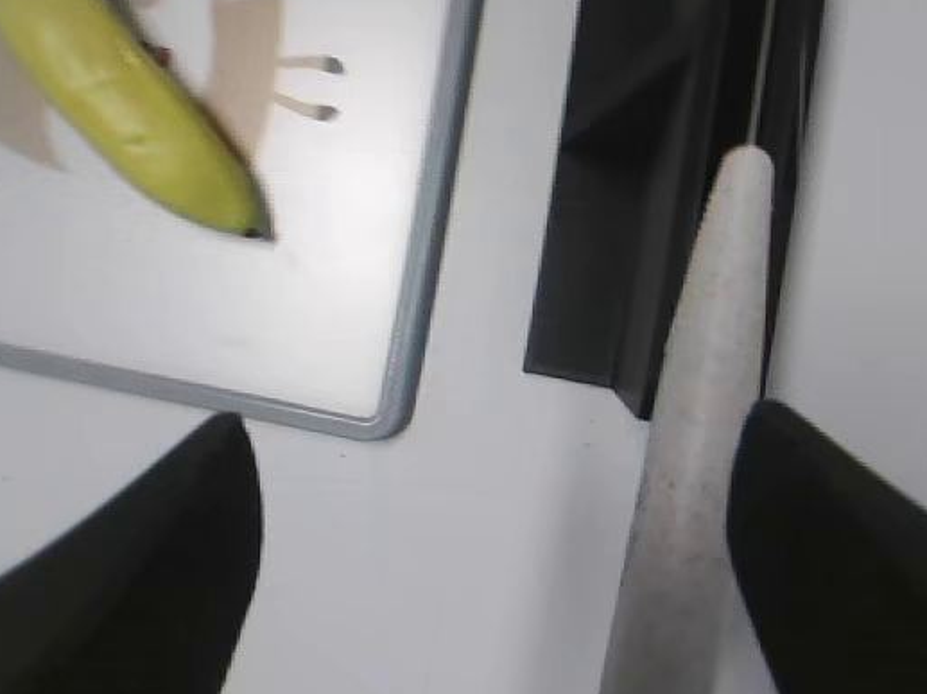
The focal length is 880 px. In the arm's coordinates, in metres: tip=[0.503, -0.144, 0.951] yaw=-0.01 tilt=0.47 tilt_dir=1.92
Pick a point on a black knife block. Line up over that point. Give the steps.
Black knife block: pixel (630, 167)
Going straight down, the gripper lands at: (580, 378)
Offset right in the picture: about 0.016 m
Offset up in the picture: about 0.069 m
Picture right, in the arm's axes = (cos(yaw), sin(yaw)) = (cos(-0.01), sin(-0.01)) = (1.000, -0.010)
Picture up, in the arm's axes = (-sin(yaw), cos(yaw)) = (0.010, 1.000)
Move = offset right * picture right + offset up * picture up = 0.016 * (1.000, -0.010) + 0.069 * (0.010, 1.000) = (0.017, 0.069) m
New position = tip + move = (0.503, -0.144) + (0.017, 0.069) = (0.520, -0.075) m
Length of the move = sqrt(0.017^2 + 0.069^2) = 0.071 m
Already lined up (within 0.02 m)? 0.071 >= 0.02, so no
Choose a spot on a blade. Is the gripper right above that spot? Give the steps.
Blade: pixel (703, 420)
Going straight down, the gripper lands at: (580, 378)
Offset right in the picture: about 0.030 m
Offset up in the picture: about 0.003 m
Picture right, in the arm's axes = (cos(yaw), sin(yaw)) = (cos(-0.01), sin(-0.01)) = (1.000, -0.010)
Picture up, in the arm's axes = (-sin(yaw), cos(yaw)) = (0.010, 1.000)
Move = offset right * picture right + offset up * picture up = 0.030 * (1.000, -0.010) + 0.003 * (0.010, 1.000) = (0.030, 0.003) m
New position = tip + move = (0.503, -0.144) + (0.030, 0.003) = (0.533, -0.141) m
Length of the move = sqrt(0.030^2 + 0.003^2) = 0.030 m
Lined up (within 0.02 m)? 0.030 >= 0.02, so no
